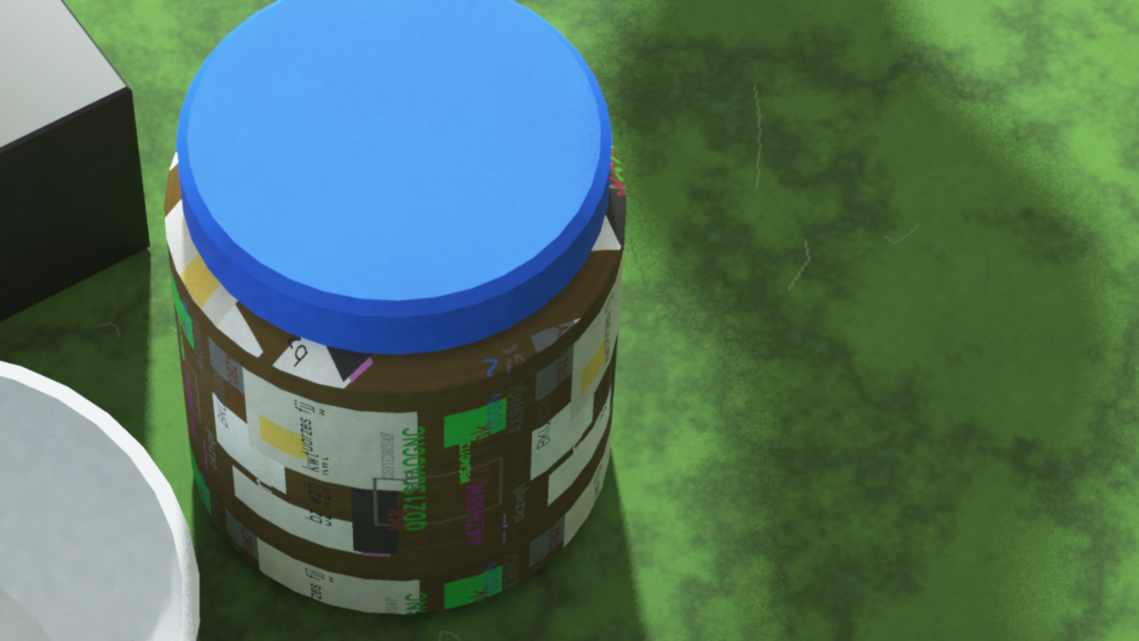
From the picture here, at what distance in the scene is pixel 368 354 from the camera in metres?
0.60

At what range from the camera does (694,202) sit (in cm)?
72.4

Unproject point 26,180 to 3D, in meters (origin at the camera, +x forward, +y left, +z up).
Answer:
(0.672, 0.104, 0.027)

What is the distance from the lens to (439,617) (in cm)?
66.5

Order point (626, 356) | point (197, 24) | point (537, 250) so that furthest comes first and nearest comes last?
point (197, 24) → point (626, 356) → point (537, 250)

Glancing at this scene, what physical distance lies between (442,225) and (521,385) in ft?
0.11

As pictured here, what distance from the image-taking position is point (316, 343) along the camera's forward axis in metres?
0.60

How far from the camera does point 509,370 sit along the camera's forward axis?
1.975ft

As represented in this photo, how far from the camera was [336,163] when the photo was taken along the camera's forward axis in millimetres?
601

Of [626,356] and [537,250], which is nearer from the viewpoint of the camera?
[537,250]

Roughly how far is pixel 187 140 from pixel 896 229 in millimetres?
178

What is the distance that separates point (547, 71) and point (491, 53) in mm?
10

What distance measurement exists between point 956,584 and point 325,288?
6.09 inches

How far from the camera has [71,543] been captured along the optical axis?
2.149 ft

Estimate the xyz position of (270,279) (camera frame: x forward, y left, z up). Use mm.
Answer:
(588, 50, 7)

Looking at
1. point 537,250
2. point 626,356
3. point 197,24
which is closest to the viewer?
point 537,250

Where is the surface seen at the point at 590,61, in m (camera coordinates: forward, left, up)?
(0.744, -0.004, 0.055)

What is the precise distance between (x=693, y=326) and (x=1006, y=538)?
0.08 m

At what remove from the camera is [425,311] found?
58.5cm

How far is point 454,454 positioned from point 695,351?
0.10 metres

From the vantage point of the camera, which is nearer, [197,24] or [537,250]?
[537,250]

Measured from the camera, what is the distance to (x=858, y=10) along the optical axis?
754mm
